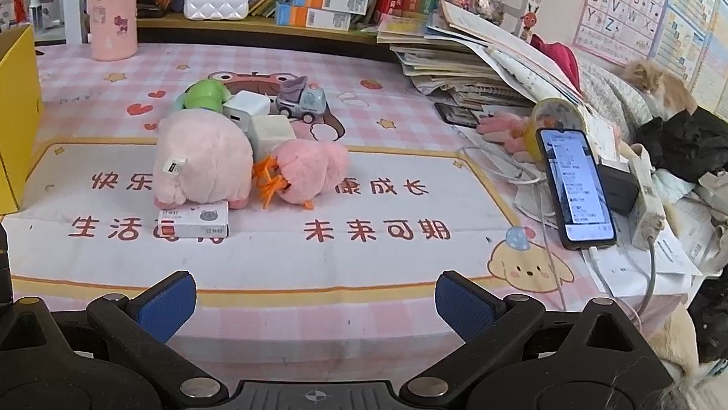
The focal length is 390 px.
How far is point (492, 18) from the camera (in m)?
0.74
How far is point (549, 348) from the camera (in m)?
0.07
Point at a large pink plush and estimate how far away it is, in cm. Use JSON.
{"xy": [203, 159], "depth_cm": 26.5}
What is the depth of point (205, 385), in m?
0.06
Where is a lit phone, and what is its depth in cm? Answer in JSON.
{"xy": [574, 183], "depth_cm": 37.1}
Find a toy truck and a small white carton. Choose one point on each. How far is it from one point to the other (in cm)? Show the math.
Toy truck: at (304, 102), depth ~ 45.7 cm
Small white carton: at (197, 221), depth ~ 28.4 cm
Offset across the image ~ 14.6 cm
Depth offset = 45.7 - 28.4 = 17.3 cm
Total distance = sqrt(offset across the image**2 + depth offset**2) = sqrt(14.6**2 + 17.3**2) = 22.6 cm
